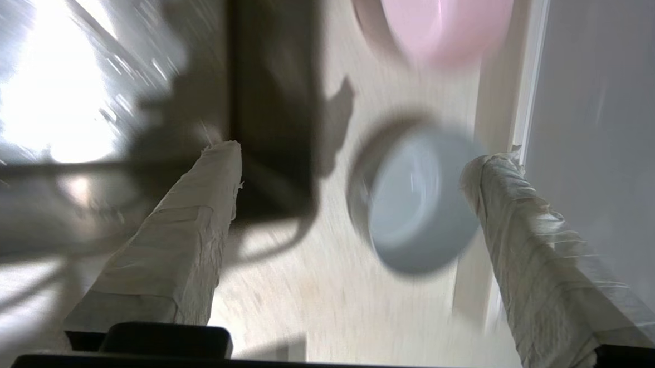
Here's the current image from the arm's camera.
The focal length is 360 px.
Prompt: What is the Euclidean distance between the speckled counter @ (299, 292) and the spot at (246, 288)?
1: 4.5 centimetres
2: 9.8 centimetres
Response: 1

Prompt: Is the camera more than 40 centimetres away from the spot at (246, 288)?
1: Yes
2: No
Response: 2

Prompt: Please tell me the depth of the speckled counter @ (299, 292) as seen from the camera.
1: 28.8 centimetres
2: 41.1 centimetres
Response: 1

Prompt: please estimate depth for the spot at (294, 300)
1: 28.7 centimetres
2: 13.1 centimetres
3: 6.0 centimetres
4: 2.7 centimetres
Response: 1

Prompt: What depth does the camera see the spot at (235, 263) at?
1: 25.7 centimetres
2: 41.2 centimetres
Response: 1

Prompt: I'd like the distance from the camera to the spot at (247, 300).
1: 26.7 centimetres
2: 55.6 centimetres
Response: 1

